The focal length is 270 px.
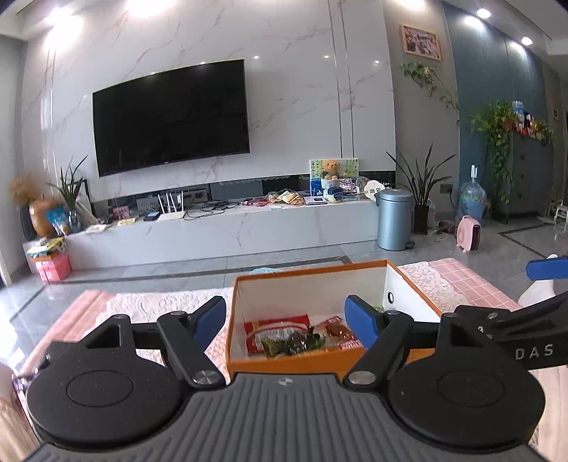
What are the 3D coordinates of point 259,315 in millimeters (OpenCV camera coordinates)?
(-50, 148, 494)

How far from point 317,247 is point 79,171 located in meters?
2.08

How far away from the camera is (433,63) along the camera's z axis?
170.8 cm

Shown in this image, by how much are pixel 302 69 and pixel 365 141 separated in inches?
29.46

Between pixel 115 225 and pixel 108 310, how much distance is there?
148.8 cm

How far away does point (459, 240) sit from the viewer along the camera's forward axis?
1688 millimetres

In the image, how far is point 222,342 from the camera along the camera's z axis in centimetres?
46.3

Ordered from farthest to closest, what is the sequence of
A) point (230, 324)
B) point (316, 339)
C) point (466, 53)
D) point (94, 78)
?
point (466, 53) > point (94, 78) > point (316, 339) > point (230, 324)

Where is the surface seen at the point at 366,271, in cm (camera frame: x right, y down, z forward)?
(15.4, 6.4, 48.7)

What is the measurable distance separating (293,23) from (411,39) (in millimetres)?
1046

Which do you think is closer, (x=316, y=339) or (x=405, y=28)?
(x=316, y=339)

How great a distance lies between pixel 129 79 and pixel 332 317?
214.4cm

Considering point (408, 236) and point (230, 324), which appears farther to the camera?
point (408, 236)

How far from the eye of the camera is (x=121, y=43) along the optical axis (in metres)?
1.36

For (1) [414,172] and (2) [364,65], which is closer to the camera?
(2) [364,65]

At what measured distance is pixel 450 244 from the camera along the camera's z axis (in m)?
1.75

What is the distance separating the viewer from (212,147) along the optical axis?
1717 mm

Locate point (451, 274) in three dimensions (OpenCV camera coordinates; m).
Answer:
(0.457, 0.099, 0.620)

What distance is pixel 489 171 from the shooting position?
80.34 inches

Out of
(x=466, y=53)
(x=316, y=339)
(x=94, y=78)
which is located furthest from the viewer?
(x=466, y=53)

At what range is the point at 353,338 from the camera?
0.41 metres

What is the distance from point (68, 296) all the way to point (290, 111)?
210.4cm

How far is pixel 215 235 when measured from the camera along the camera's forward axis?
5.858ft
